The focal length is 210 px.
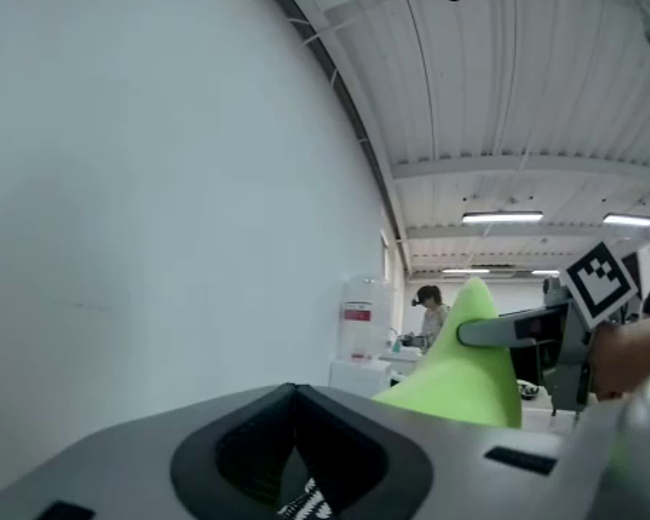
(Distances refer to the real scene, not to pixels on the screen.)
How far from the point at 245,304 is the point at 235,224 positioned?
8.71 inches

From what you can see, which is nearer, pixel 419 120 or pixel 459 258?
pixel 419 120

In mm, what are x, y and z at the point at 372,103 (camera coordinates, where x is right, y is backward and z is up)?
(453, -1729, 1388)

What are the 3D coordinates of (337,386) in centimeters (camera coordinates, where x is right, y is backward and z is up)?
(8.1, -103.9, -67.3)

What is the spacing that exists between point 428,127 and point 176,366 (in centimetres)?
255.8

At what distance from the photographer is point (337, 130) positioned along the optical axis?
1406 millimetres

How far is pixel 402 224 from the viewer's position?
3.566m

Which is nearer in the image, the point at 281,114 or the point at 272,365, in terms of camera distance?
the point at 272,365

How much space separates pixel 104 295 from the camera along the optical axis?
0.799 feet

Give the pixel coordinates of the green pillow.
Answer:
(458,376)

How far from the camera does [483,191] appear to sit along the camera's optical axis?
2707 mm

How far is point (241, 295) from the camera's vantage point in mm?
545

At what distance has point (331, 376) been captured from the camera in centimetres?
107.0

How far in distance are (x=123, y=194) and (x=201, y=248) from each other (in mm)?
200

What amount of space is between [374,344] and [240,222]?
3.061ft

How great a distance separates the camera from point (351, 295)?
1.222 meters

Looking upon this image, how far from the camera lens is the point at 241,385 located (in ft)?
1.663

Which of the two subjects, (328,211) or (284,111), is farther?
(328,211)
